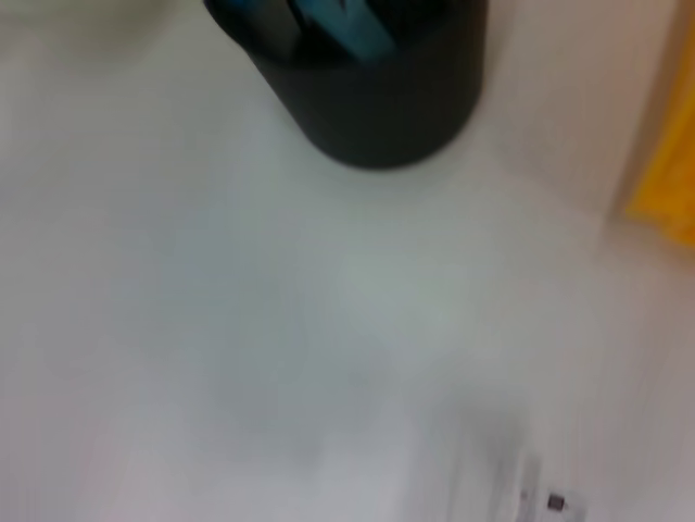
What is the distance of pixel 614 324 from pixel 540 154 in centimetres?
7.0

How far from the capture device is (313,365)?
25.9cm

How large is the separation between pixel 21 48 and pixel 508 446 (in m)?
0.274

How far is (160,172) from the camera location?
0.927 feet

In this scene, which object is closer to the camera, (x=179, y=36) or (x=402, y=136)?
(x=402, y=136)

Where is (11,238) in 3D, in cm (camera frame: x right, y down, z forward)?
(-15.0, -1.1, 29.0)

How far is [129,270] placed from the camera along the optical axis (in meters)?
0.278

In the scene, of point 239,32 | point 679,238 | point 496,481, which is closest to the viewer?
point 239,32

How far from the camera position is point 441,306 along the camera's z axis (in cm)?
25.4

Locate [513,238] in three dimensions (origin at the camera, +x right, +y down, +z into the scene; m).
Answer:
(0.061, -0.009, 0.253)

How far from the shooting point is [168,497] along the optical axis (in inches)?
10.27

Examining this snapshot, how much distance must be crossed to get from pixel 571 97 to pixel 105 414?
22.5 cm

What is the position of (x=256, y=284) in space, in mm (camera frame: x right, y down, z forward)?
(-40, 9, 268)

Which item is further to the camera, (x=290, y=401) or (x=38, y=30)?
(x=38, y=30)

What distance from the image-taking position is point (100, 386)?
27.2cm

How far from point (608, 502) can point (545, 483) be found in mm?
22

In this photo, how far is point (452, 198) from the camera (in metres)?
0.260

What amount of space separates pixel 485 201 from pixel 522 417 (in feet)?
0.271

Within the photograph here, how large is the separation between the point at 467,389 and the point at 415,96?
0.364ft

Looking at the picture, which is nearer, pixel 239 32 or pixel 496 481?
pixel 239 32

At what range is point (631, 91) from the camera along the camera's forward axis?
255 mm

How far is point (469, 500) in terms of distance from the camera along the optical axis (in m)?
0.242

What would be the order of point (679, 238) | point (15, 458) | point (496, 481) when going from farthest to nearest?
point (15, 458) → point (496, 481) → point (679, 238)
